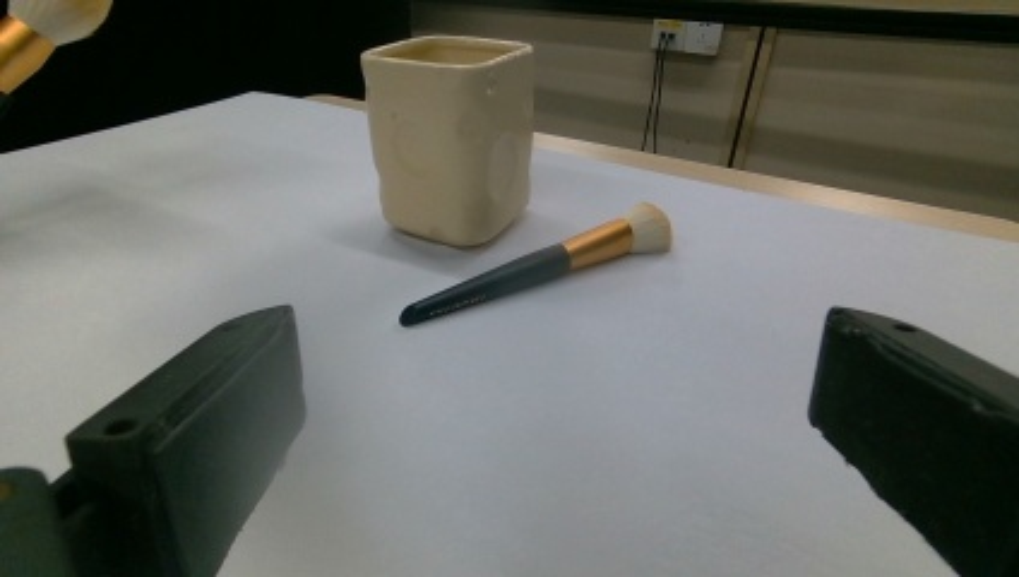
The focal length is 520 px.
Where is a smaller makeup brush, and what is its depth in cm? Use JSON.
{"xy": [638, 234], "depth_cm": 31.1}
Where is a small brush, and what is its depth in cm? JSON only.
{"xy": [44, 25], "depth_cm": 31.8}
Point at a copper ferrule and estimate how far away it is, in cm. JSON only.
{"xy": [599, 246], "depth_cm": 30.2}
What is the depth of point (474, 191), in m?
0.298
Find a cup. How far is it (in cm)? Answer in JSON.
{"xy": [448, 82], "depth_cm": 26.3}
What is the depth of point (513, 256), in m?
0.320
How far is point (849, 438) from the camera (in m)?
0.084
